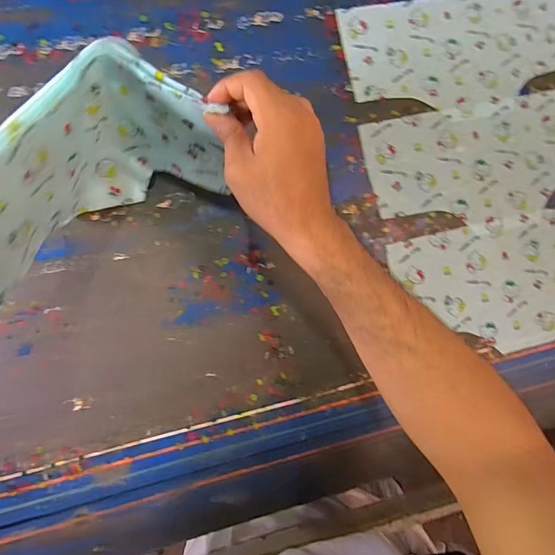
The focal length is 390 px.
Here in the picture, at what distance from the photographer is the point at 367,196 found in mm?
478

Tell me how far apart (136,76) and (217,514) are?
1.474 feet

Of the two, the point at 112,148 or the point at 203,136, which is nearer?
the point at 203,136

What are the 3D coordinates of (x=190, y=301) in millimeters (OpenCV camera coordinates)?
(-99, 26, 444)

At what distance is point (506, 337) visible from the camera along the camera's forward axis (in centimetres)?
50.1

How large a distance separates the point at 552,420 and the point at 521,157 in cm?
34.0

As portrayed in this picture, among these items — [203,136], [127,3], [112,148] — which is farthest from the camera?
[127,3]

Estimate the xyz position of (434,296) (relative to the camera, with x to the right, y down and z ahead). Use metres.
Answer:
(0.193, 0.022, 0.488)

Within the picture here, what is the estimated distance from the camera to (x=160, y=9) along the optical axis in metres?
0.45

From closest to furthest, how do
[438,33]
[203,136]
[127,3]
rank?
[203,136] → [127,3] → [438,33]

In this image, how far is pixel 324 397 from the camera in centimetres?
47.0

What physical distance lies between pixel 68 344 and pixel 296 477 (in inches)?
11.85

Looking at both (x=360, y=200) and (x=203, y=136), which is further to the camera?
(x=360, y=200)

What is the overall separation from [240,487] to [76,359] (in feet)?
0.76

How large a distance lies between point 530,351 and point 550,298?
0.07 m

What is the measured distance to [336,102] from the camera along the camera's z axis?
47.4 cm

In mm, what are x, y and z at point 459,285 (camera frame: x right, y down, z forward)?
(227, 9, 496)

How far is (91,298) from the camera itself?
426mm

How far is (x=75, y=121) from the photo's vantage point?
31.7 centimetres

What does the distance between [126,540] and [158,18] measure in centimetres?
58.8

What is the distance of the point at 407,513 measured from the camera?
462 mm

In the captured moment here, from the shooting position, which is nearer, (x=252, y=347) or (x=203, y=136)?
(x=203, y=136)

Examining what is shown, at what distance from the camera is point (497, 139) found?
1.664 ft
